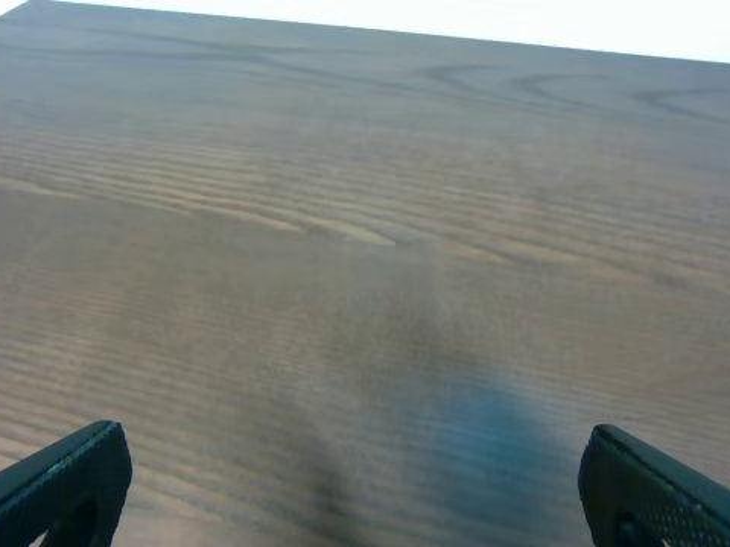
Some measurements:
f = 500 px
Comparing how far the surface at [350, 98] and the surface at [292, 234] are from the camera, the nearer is the surface at [292, 234].
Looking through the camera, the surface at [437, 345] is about 26.7 centimeters away.
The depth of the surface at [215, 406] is 23.7 centimeters.
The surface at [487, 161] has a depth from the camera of 38.6 centimeters.
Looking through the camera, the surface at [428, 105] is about 44.3 centimeters away.
